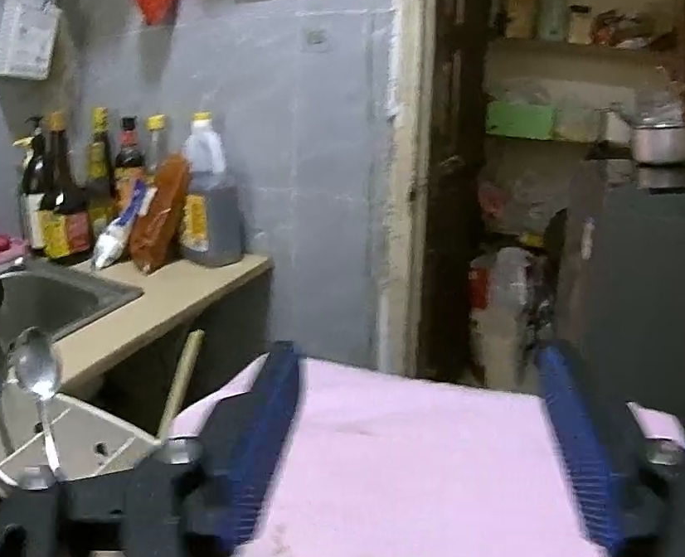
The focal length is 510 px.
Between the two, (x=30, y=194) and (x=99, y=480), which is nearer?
(x=99, y=480)

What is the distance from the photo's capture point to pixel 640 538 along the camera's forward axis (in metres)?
0.06

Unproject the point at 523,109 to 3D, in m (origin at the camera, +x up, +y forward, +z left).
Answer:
(0.619, 1.722, -0.661)

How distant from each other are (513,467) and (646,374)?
0.92m

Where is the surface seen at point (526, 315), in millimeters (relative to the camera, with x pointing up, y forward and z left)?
(-139, 1717, -641)

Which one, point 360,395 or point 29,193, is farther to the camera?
point 29,193

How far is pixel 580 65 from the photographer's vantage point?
1.74m

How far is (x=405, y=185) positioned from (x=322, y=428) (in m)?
0.46

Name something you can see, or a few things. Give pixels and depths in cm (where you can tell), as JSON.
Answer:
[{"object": "doorway", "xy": [613, 94], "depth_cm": 172.2}, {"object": "pale chopstick", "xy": [186, 376]}]

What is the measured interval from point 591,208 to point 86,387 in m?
1.11

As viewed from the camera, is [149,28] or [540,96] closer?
[149,28]

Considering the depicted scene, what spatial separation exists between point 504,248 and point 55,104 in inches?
60.38

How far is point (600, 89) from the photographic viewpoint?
68.39 inches

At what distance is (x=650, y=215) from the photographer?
3.158 feet

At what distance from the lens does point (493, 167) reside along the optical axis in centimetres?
192.6

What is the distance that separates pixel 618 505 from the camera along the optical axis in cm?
6.6

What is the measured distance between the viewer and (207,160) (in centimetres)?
81.5

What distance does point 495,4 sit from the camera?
170.4cm
